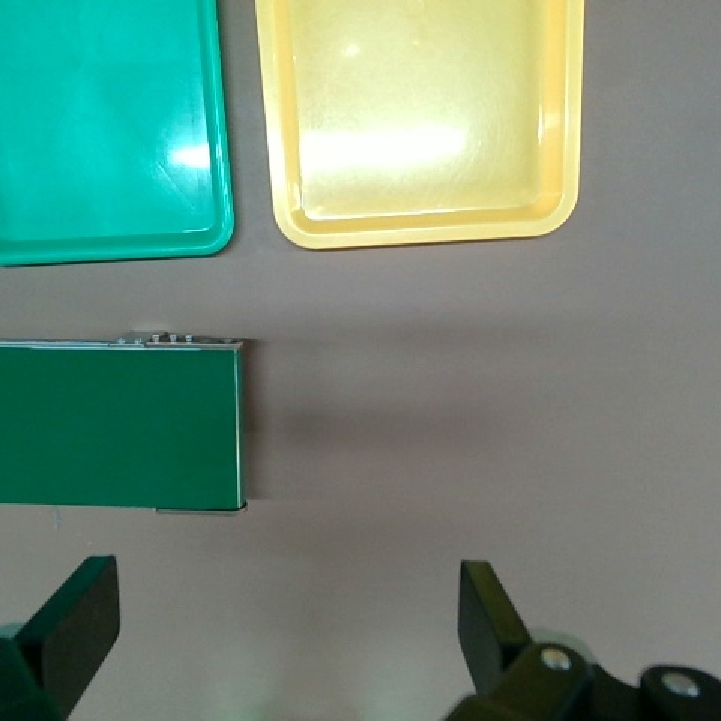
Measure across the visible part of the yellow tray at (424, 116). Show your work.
Real size: about 26.6 cm
Edges: (268, 124), (579, 124)
Size in pixels = 579 - 268 = 311 px
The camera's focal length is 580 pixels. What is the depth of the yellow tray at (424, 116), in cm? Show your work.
Distance = focal length * real size / size in pixels = 580 * 26.6 / 311 = 49.6 cm
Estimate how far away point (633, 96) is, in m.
0.503
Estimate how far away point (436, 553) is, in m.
0.607
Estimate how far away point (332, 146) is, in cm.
52.1
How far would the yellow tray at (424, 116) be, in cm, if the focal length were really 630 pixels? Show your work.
Distance = focal length * real size / size in pixels = 630 * 26.6 / 311 = 53.9 cm
